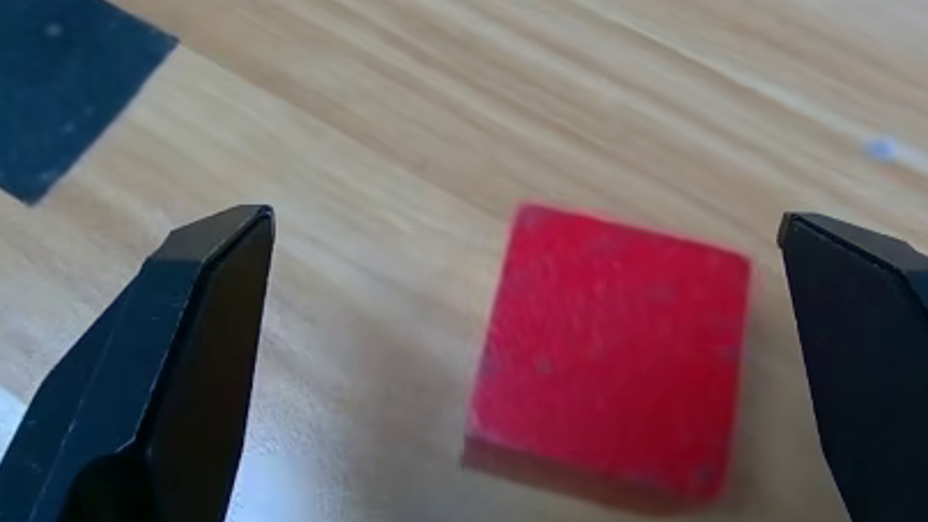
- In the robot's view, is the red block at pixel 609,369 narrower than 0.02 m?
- no
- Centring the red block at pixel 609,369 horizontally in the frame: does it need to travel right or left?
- left
